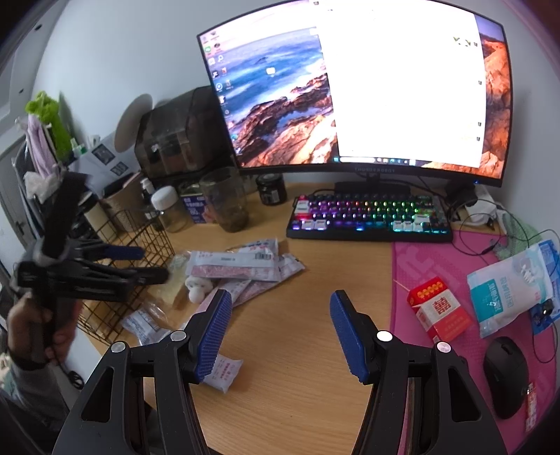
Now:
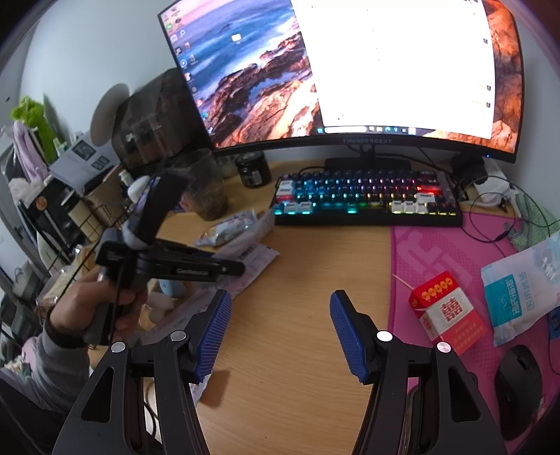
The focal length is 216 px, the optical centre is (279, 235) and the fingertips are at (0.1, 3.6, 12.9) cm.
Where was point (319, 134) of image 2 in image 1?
[334, 162]
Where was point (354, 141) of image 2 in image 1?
[364, 170]
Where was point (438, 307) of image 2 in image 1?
[431, 303]
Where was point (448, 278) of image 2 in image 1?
[438, 281]
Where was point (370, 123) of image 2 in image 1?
[378, 155]
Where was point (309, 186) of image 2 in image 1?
[323, 206]
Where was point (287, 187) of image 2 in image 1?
[303, 207]
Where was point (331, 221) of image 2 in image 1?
[342, 237]
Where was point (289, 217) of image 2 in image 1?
[305, 232]
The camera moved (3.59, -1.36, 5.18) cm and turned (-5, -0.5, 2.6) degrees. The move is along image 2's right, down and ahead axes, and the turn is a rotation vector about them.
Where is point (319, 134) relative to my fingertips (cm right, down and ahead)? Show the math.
In image 1: (334, 162)
Lens distortion: too large to triangulate
Depth by eye ≈ 29.7 cm
Right of the camera ≈ 6.0 cm
Down from the camera ≈ -15.3 cm
From the fingertips = (right, down, depth) - fingertips = (6.0, -15.3, 29.7) - (0.1, 3.6, 12.9) = (5.9, -18.9, 16.8) cm
If I closed now, would that point be between the fingertips? no
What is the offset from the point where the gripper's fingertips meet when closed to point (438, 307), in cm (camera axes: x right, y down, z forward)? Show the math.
In image 1: (431, 303)
Lens distortion: large, but it mostly cancels out here
Without the rotation = (431, 303) rotated by (5, 0.5, -2.6) degrees = (433, 276)
Disparity in y = 276 - 307 = -31 px
Pixels from centre = 276 - 235 = 41 px
Depth = (focal length × move down - pixels from centre × move ahead) / disparity = (216 × (-1.36) - 41 × 5.18) / (-31) = (-293.76 - 212.38) / (-31) = -506.14 / (-31) = 16.3 cm
Right of the camera ≈ 15.8 cm
Down from the camera ≈ 7.2 cm
From the fingertips = (right, down, depth) - fingertips = (15.8, 7.2, 16.3) - (0.1, 3.6, 12.9) = (15.7, 3.6, 3.4) cm
If I closed now, would that point be between the fingertips? no
